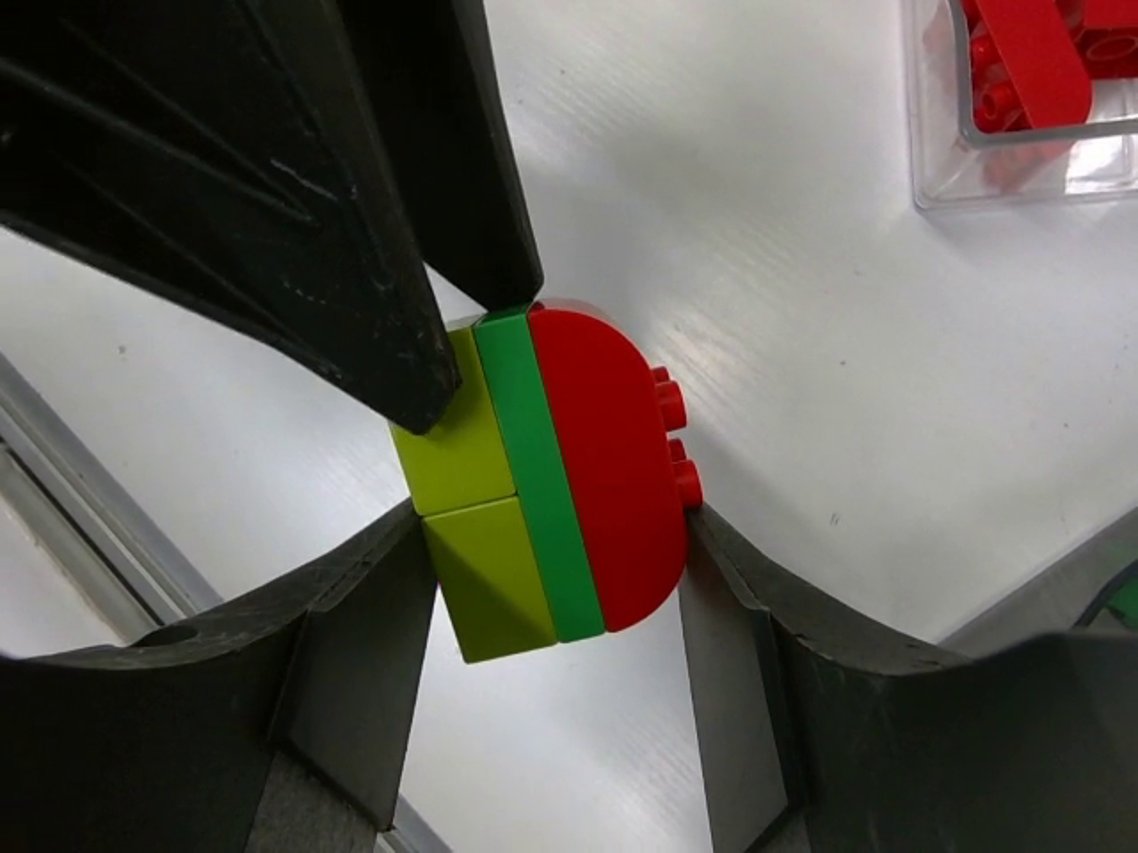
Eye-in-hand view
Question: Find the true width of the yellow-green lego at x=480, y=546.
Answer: Around 1.8 centimetres

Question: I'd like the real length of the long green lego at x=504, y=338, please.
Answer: Around 6.3 centimetres

